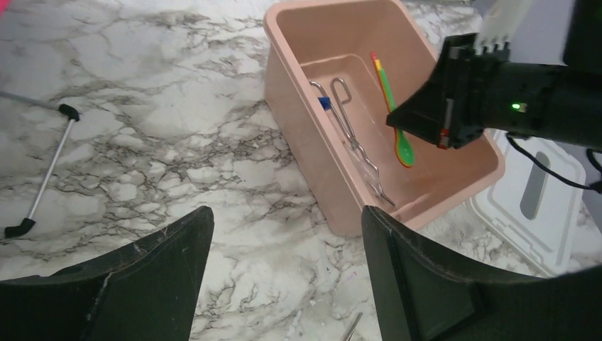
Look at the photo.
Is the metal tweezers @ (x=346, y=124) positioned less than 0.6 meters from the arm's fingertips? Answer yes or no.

Yes

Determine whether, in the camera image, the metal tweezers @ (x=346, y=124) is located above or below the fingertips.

Above

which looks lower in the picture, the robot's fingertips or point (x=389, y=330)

Point (x=389, y=330)

